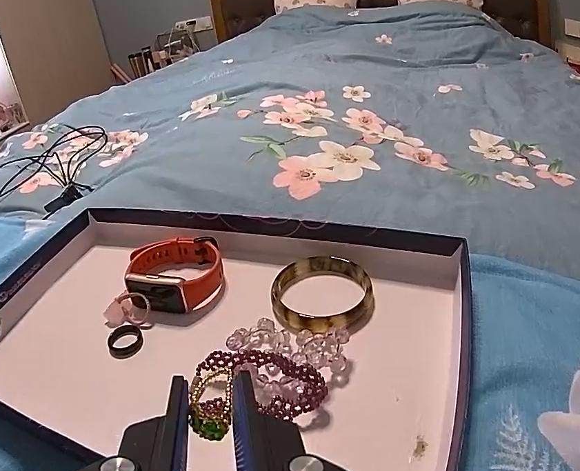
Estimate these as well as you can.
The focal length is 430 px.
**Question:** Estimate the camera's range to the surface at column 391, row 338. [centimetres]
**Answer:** 22.7 cm

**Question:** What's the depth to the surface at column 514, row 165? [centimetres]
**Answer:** 62.0 cm

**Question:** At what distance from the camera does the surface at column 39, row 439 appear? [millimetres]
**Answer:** 177 mm

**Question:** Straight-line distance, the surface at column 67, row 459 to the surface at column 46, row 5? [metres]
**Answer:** 2.835 m

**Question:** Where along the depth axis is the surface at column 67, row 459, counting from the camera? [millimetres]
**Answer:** 170 mm

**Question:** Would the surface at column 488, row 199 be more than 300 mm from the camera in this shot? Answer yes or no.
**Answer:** yes

